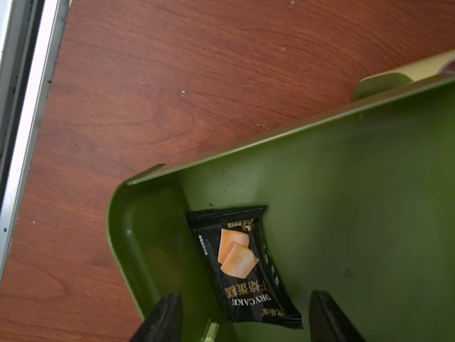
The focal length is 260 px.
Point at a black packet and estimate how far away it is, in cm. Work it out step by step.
Position in the image: (253, 294)
Opposite edges: (225, 209), (260, 321)
Apparent size = √((260 − 225)² + (321 − 209)²) = 117 px
Actual size ≈ 7.3 cm
Depth = focal length × actual size ÷ apparent size = 260 × 7.3 ÷ 117 = 16.2 cm
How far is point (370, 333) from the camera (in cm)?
18.5
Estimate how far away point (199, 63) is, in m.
0.189
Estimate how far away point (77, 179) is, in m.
0.192
